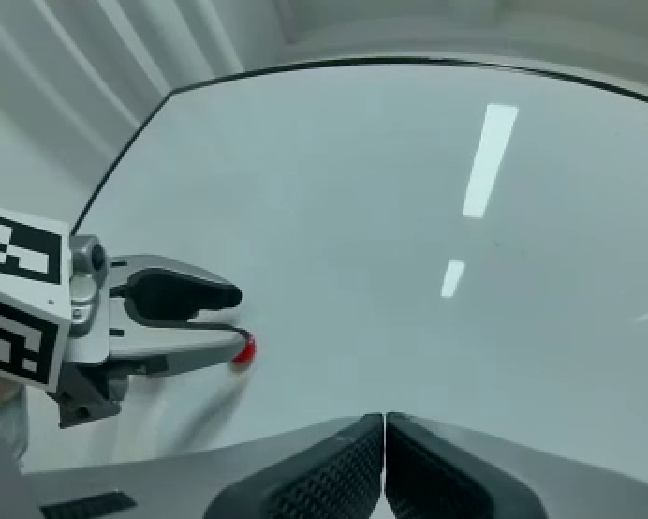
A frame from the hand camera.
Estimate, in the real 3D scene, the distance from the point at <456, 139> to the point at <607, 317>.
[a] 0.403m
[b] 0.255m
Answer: [b] 0.255m
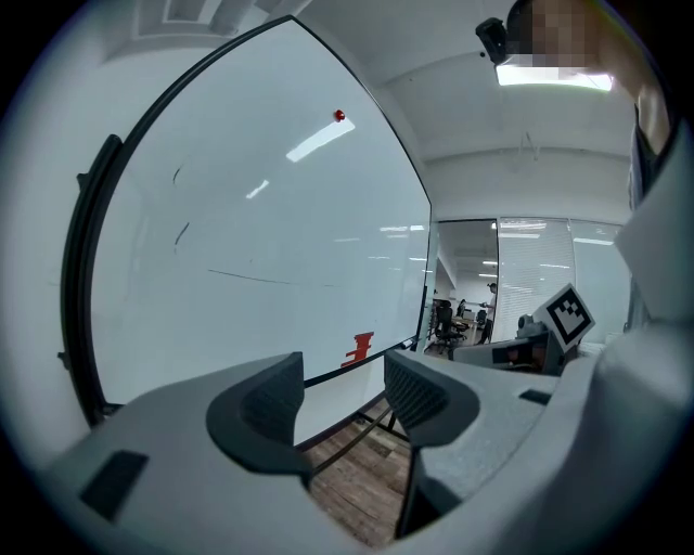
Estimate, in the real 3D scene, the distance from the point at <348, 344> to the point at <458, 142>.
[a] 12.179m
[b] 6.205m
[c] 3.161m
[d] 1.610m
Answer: [c] 3.161m
